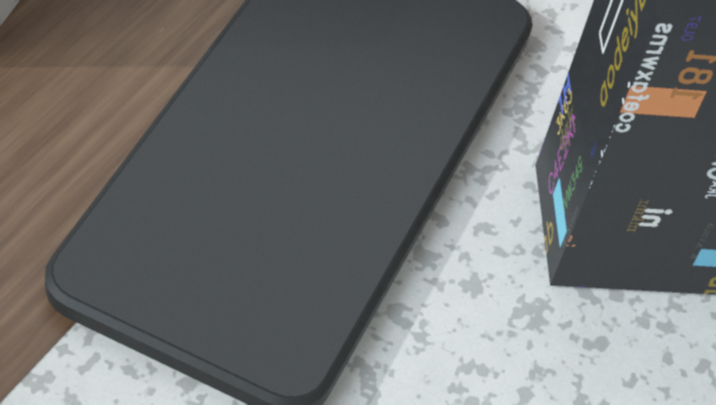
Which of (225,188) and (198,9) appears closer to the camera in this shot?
(225,188)

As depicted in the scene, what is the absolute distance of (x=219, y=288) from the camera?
37.2 centimetres

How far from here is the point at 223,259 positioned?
1.239 feet

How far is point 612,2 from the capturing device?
35.5 cm

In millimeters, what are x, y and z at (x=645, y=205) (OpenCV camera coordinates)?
(67, 1, 370)

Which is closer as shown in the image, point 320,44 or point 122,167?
point 122,167

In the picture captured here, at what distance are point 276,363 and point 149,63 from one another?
10.3 cm

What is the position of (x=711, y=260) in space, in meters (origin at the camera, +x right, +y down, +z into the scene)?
(0.087, 0.014, 0.389)

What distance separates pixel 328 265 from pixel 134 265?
1.81 inches

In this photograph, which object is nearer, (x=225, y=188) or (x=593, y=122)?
(x=593, y=122)

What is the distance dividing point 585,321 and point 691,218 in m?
0.038

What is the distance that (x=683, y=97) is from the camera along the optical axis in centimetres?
34.0

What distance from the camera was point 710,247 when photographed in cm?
38.4

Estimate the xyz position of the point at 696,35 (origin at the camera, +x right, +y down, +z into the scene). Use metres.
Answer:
(0.069, -0.034, 0.325)

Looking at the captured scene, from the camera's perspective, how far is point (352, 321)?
37.2 cm

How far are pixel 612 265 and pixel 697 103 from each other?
2.40 inches

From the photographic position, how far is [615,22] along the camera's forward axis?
35.2 centimetres

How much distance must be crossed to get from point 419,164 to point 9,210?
0.338 ft

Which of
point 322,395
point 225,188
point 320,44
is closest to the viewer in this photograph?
point 322,395

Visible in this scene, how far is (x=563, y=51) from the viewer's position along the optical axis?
17.63 inches

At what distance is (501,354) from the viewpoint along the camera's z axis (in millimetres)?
382

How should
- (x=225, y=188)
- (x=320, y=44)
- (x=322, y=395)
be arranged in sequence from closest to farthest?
(x=322, y=395)
(x=225, y=188)
(x=320, y=44)

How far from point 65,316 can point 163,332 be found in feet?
0.081
